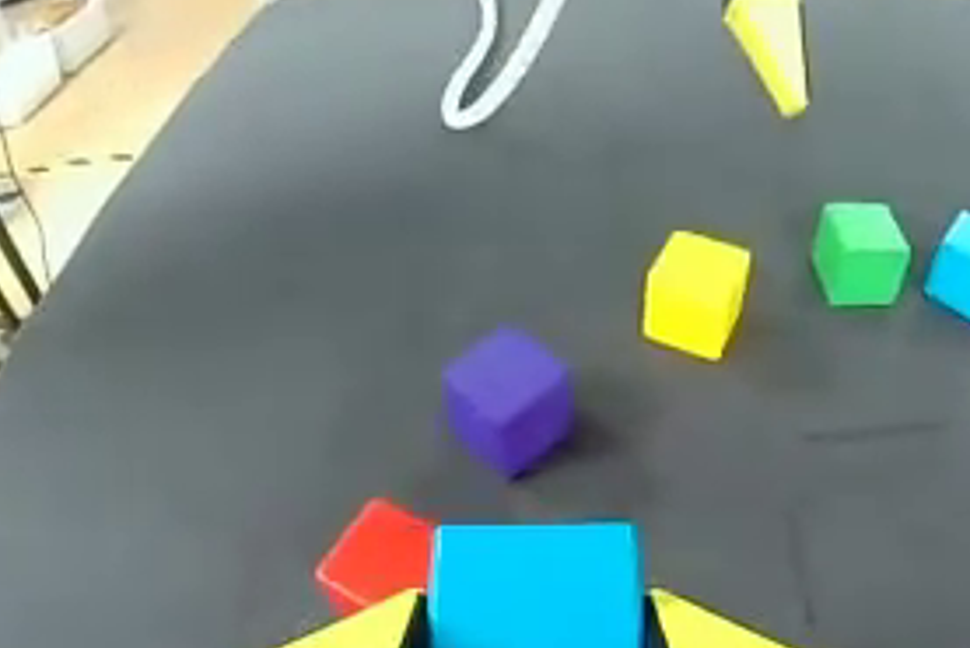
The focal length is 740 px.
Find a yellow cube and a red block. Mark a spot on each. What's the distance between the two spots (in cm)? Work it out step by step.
Yellow cube: pixel (698, 278), depth: about 25.6 cm
Red block: pixel (379, 558), depth: about 18.2 cm
Gap in the image plane: about 12.3 cm
Depth gap = 25.6 - 18.2 = 7.4 cm
Straight-line distance = sqrt(gap in the image plane^2 + depth gap^2) = sqrt(12.3^2 + 7.4^2) = 14.4 cm
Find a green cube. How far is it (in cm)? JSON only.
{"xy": [863, 253], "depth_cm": 26.8}
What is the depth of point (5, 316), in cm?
134.0
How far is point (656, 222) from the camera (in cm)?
32.7
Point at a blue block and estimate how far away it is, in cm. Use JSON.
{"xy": [534, 604], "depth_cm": 9.7}
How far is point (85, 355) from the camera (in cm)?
27.8
